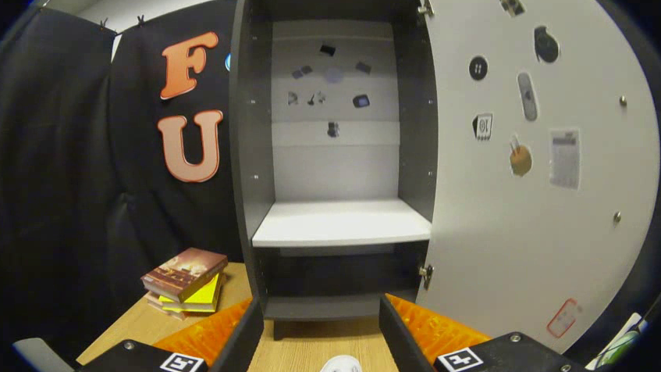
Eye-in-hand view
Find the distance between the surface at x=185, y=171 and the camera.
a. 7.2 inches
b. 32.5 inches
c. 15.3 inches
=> b.
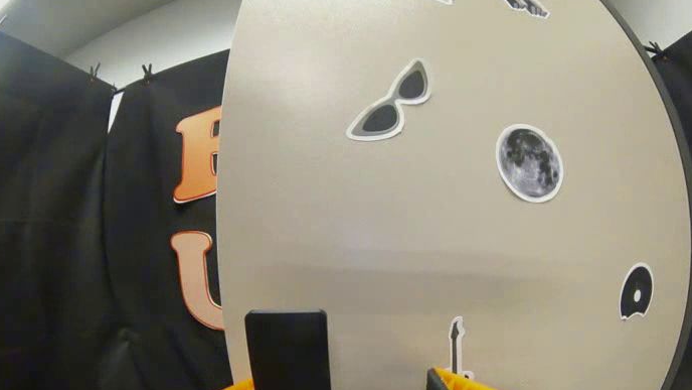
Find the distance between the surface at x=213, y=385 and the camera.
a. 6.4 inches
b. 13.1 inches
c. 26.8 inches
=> c.
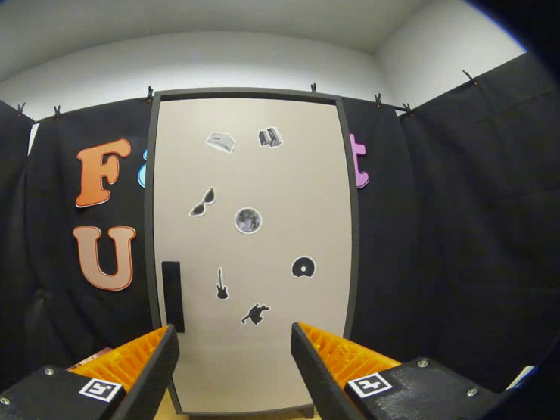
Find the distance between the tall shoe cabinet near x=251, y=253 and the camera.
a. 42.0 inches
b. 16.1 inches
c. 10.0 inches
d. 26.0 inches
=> b.
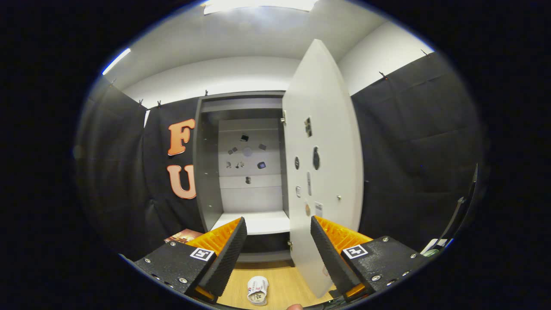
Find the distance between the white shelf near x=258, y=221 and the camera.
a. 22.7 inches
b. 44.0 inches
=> a.
